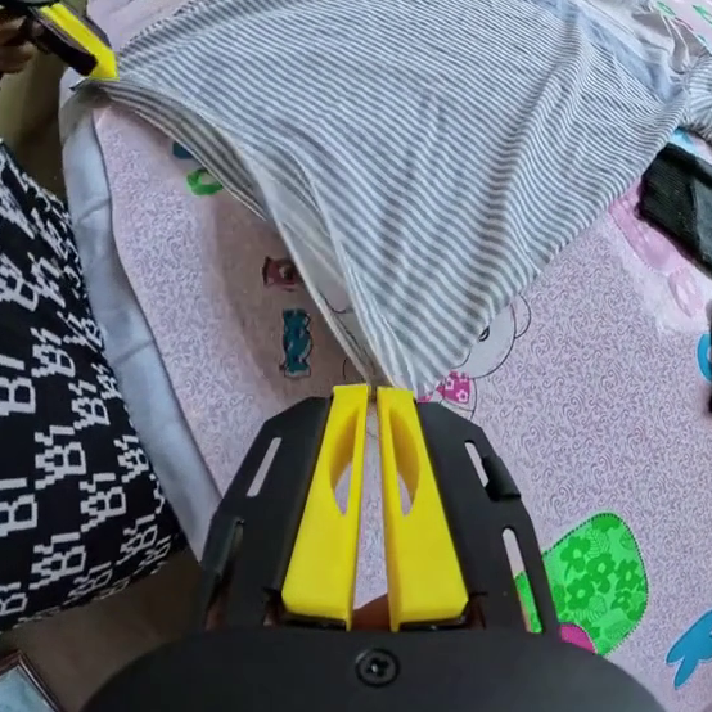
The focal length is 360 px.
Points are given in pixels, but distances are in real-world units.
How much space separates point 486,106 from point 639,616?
460 millimetres

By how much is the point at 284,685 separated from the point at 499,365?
0.228 meters

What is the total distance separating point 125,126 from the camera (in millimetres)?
272

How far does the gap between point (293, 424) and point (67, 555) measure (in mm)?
175

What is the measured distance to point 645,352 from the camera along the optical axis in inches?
9.18

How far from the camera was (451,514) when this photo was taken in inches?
2.83

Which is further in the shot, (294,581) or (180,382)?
(180,382)

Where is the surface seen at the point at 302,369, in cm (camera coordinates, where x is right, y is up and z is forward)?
(-3.4, -0.8, 23.2)

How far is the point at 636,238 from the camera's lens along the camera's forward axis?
0.809 feet

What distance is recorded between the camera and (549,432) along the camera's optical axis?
0.749 ft

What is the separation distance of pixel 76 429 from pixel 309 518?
0.616 ft

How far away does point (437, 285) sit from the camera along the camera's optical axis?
0.220 meters

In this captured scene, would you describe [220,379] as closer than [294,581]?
No

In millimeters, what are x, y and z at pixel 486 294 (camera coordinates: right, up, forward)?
(82, 40, 220)

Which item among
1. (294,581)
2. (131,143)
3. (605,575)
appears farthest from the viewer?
(131,143)

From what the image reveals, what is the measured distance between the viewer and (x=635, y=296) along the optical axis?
0.240 metres

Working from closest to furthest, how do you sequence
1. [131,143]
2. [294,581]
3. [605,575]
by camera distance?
[294,581], [605,575], [131,143]

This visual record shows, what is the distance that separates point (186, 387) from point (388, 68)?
30.8 centimetres

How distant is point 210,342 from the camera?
0.238 metres

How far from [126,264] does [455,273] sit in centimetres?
24.2

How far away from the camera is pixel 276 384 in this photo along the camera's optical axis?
232mm

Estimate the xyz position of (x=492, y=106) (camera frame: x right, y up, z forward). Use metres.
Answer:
(0.113, 0.215, 0.256)
